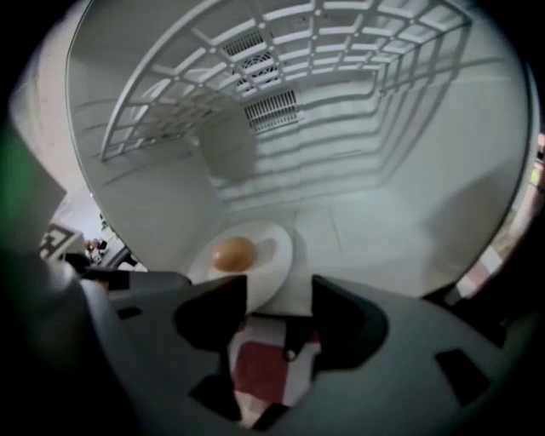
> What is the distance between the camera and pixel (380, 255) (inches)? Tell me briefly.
It's about 4.3 inches away.
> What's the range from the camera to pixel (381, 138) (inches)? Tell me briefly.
Around 6.1 inches.
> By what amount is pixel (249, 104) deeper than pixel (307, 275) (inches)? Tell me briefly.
Roughly 2.0 inches farther from the camera.
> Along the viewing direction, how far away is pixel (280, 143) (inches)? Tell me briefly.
Depth: 8.3 inches.
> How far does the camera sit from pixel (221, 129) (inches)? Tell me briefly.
Somewhere near 8.1 inches.
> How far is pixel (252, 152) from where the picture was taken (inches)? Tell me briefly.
It's roughly 8.9 inches from the lens.
